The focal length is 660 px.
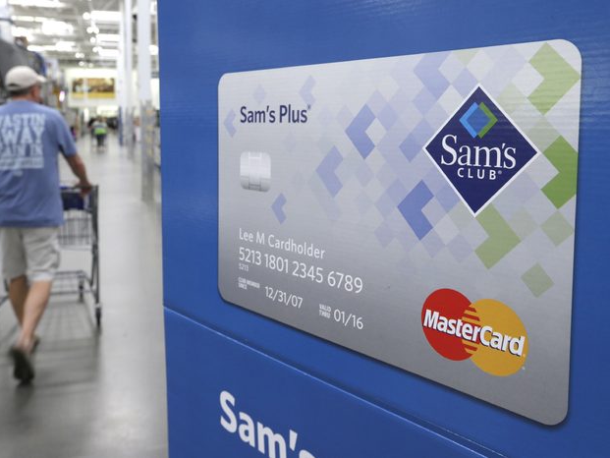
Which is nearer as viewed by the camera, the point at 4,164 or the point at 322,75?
the point at 322,75

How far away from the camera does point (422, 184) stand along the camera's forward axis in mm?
1028

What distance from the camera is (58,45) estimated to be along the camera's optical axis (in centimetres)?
4347

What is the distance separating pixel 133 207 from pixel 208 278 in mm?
10443

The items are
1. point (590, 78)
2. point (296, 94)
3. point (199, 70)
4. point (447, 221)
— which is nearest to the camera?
point (590, 78)

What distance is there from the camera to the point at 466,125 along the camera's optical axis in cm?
95

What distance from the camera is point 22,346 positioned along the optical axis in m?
3.86

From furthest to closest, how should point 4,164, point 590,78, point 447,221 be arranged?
1. point 4,164
2. point 447,221
3. point 590,78

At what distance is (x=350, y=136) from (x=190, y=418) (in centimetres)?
90

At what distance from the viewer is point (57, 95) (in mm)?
27124

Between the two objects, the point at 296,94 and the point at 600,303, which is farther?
the point at 296,94

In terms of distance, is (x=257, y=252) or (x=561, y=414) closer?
(x=561, y=414)

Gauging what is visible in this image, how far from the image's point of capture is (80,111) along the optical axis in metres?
52.3

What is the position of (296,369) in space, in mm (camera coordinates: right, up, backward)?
(-18, -282, -1323)

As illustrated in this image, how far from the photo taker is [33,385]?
13.1 ft

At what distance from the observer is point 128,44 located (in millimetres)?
21621

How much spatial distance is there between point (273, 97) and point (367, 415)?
62 centimetres

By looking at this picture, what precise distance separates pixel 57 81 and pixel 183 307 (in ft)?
96.5

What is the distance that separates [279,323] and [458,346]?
1.43ft

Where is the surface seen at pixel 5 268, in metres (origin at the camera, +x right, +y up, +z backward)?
(-1.90, -0.25, -4.15)

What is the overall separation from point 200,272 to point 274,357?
0.29 m

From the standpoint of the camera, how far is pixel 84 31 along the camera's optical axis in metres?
37.1

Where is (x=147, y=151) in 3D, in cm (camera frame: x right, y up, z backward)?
(-300, 147, -1249)
